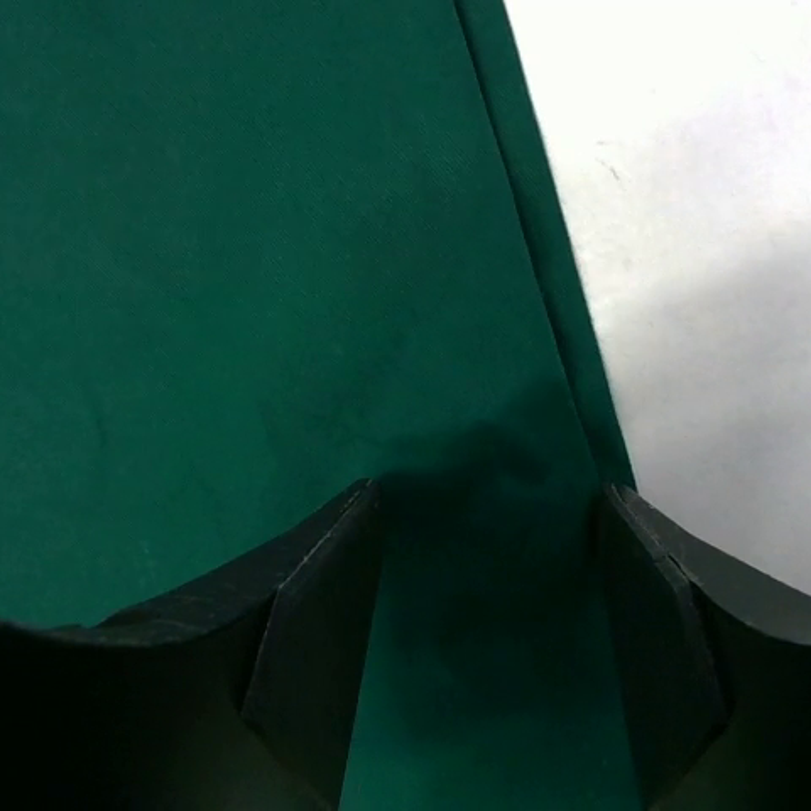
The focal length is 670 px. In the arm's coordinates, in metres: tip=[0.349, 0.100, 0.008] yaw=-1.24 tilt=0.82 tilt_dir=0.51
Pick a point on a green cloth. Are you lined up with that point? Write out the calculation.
Green cloth: at (262, 271)
Where the gripper would land if it went straight down: (476, 486)
Error right in the picture: about -0.049 m
Error up in the picture: about 0.049 m
Picture right, in the arm's axes = (cos(yaw), sin(yaw)) = (cos(-1.24), sin(-1.24)) = (0.325, -0.946)
Picture up, in the arm's axes = (-sin(yaw), cos(yaw)) = (0.946, 0.325)
Move = error right * picture right + error up * picture up = -0.049 * (0.325, -0.946) + 0.049 * (0.946, 0.325) = (0.030, 0.062) m
New position = tip + move = (0.349, 0.100) + (0.030, 0.062) = (0.379, 0.162) m
Length of the move = sqrt(0.030^2 + 0.062^2) = 0.069 m
Lined up (within 0.02 m)? 0.069 >= 0.02, so no
